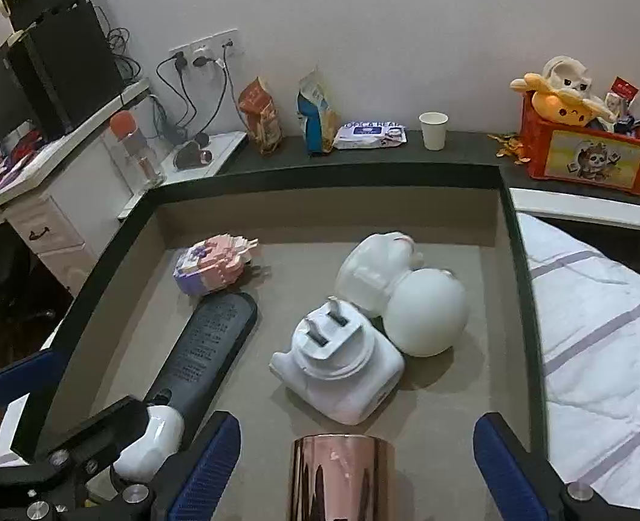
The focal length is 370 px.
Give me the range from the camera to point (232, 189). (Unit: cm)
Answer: 28.4 centimeters
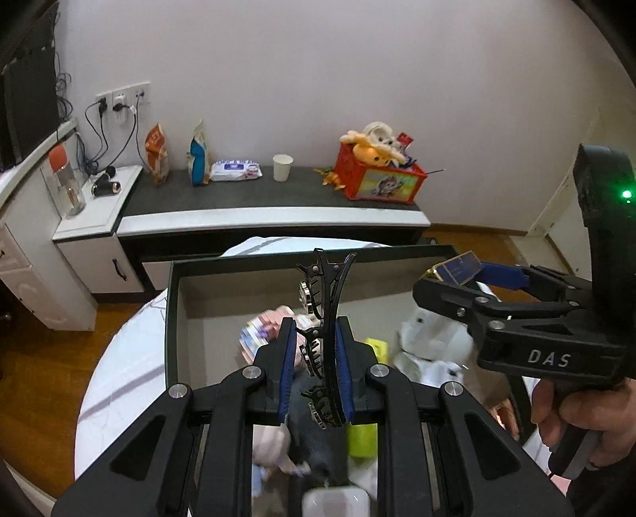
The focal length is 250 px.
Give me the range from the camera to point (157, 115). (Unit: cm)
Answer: 65.9 centimeters
